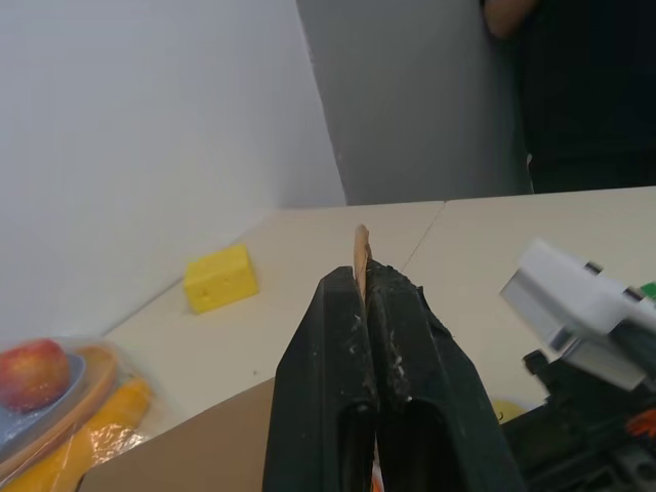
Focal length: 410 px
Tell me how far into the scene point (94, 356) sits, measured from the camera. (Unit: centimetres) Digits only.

44.3

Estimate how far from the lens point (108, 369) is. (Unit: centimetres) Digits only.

41.8

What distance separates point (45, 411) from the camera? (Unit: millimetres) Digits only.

372

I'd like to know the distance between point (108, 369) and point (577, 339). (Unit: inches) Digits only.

17.4

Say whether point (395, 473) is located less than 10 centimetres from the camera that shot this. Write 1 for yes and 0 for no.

1

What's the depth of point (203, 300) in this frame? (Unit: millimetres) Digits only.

605

